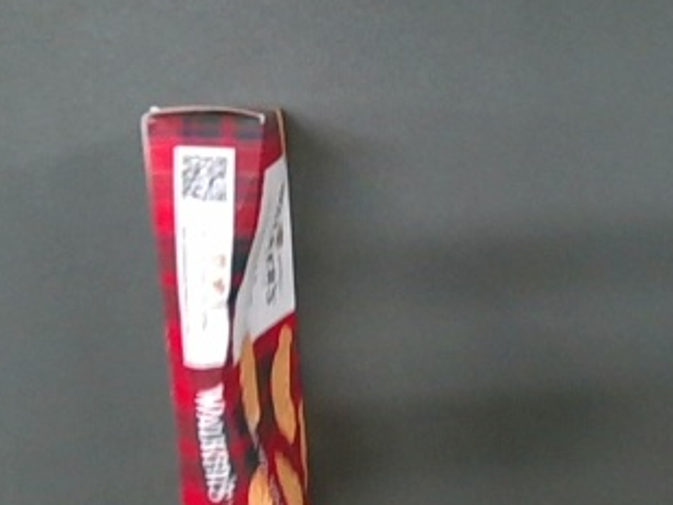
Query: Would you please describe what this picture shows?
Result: The picture shows a narrow red tartan box with a white label, a square printed code and pictures of golden-brown pieces, set against a plain grey surface.
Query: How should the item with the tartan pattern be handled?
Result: It should be gripped gently by its sides so that the packaging and its contents are not crushed.
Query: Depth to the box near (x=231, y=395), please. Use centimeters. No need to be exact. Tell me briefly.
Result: It's 30 cm away.
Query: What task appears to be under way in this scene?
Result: Possibly picking up a packaged item
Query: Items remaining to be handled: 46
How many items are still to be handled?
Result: 46 items
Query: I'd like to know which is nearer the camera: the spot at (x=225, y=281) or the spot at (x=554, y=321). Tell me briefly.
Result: The spot at (x=225, y=281) is the nearer one.
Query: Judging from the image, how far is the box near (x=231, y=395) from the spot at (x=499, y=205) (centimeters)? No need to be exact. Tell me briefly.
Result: I'd say 16 cm.
